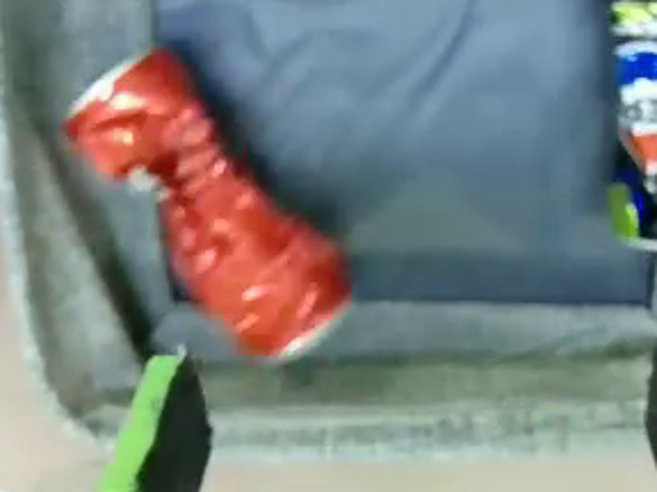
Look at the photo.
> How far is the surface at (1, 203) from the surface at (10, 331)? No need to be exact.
~14 centimetres
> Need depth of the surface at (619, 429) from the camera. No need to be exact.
~30 centimetres
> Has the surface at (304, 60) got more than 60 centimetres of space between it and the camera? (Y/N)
N
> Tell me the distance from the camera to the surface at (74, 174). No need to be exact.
~32 centimetres
